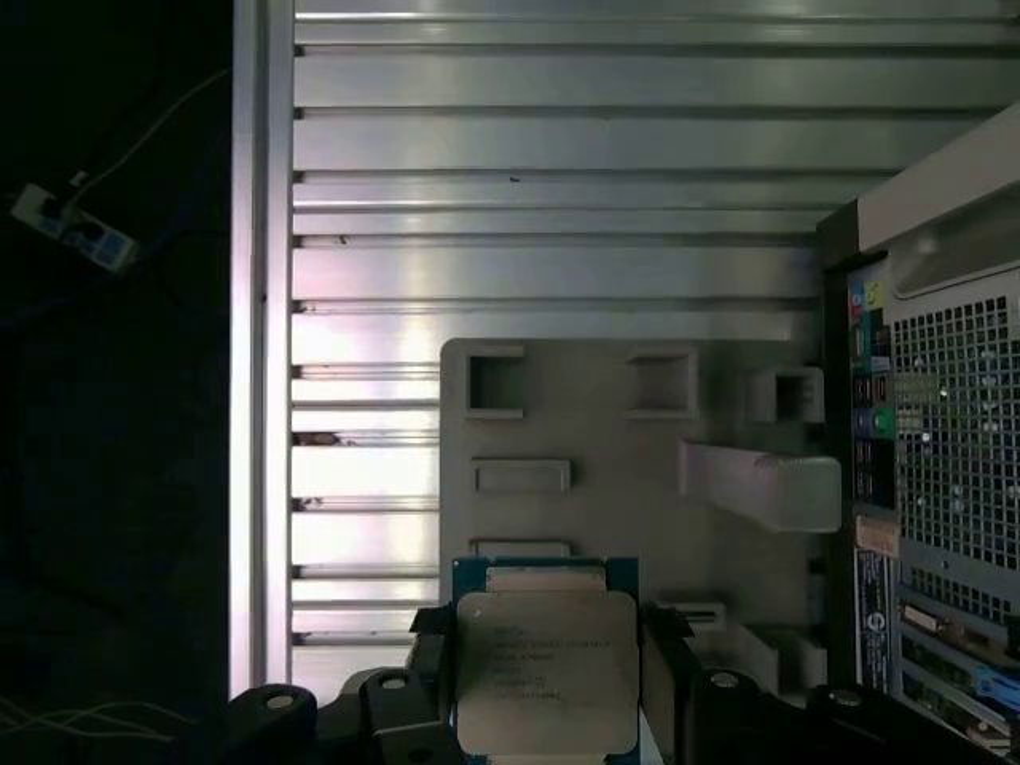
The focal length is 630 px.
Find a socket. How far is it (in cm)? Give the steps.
Location: (83, 231)
Edge pixels: (19, 198), (132, 261)
Size in pixels = sqrt((132 - 19)**2 + (261 - 198)**2) = 129 px
True size ~ 23.7 cm
Distance = focal length * true size / size in pixels = 630 * 23.7 / 129 = 115.7 cm
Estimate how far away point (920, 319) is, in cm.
30.5
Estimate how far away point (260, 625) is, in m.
0.374
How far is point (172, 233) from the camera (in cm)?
118.4
